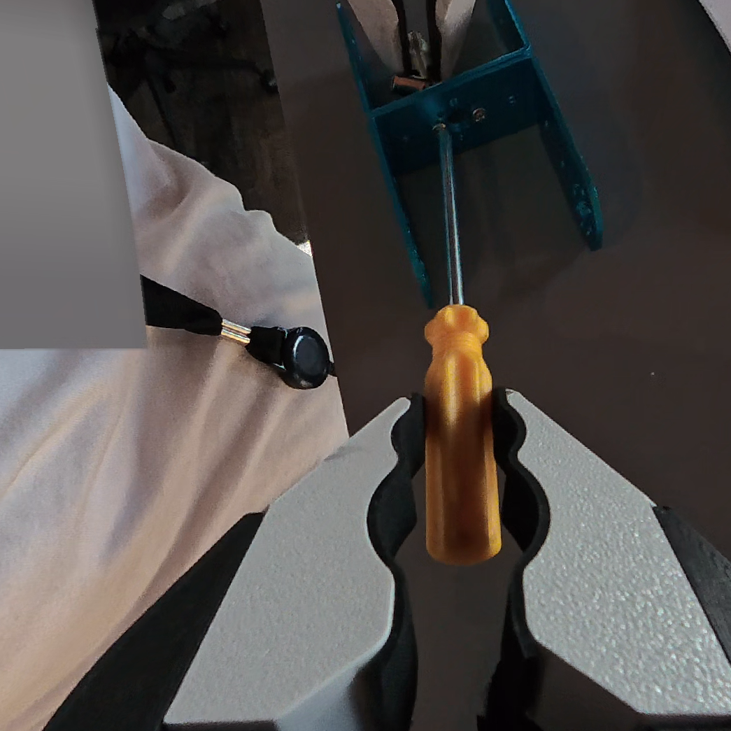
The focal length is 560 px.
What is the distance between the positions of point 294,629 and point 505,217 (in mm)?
157

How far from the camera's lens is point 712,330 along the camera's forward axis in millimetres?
151

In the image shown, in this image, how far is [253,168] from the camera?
2013 millimetres

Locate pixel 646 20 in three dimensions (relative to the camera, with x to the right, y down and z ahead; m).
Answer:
(0.103, -0.122, 0.208)

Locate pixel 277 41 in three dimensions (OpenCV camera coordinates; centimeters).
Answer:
(-3.2, -13.1, 27.1)

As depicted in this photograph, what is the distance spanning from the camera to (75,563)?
19.7 centimetres

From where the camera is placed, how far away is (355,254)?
0.684ft

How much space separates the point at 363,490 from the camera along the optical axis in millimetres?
98

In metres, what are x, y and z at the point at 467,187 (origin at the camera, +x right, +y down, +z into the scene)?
(0.038, -0.060, 0.204)

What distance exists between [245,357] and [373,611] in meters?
0.202

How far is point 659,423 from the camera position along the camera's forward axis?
14.5cm

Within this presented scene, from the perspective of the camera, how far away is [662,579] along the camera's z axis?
71mm

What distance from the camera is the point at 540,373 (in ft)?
0.541

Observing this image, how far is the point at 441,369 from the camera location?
0.474ft
